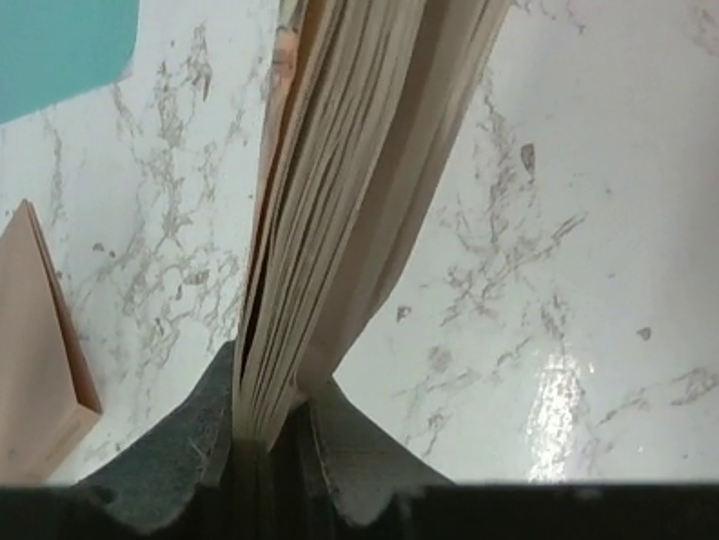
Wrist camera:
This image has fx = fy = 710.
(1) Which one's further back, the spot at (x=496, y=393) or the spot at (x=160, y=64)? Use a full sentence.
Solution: Depth comparison of the spot at (x=496, y=393) and the spot at (x=160, y=64): the farther is the spot at (x=160, y=64).
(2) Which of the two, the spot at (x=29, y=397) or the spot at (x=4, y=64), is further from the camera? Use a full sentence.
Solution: Looking at the spot at (x=29, y=397) and the spot at (x=4, y=64), the one further back is the spot at (x=4, y=64).
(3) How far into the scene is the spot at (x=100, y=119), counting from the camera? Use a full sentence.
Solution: Relative to the camera, the spot at (x=100, y=119) sits at a depth of 57cm.
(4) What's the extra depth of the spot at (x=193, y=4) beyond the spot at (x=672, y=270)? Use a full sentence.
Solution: The depth gap between the spot at (x=672, y=270) and the farther spot at (x=193, y=4) is 21cm.
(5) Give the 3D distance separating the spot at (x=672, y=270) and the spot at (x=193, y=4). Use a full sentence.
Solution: The straight-line distance between the spot at (x=672, y=270) and the spot at (x=193, y=4) is 38cm.
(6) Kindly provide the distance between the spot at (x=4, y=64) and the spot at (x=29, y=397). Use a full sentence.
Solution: The segment joining the spot at (x=4, y=64) and the spot at (x=29, y=397) has a length of 36cm.
